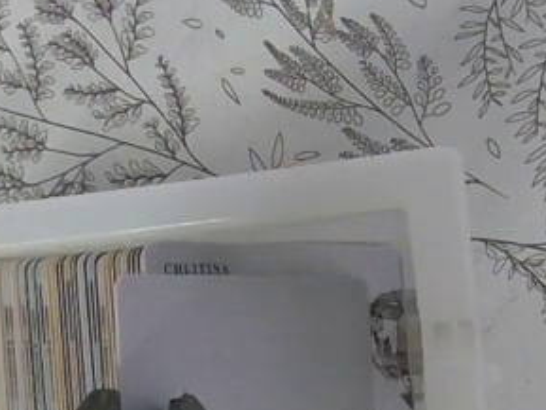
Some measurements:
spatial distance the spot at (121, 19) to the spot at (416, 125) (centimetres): 9.3
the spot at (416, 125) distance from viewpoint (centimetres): 23.7
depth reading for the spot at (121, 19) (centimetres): 25.2
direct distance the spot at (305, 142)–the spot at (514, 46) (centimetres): 6.0
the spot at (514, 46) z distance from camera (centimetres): 23.6
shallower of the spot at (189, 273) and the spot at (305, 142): spot at (189, 273)
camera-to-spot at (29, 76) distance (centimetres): 25.4
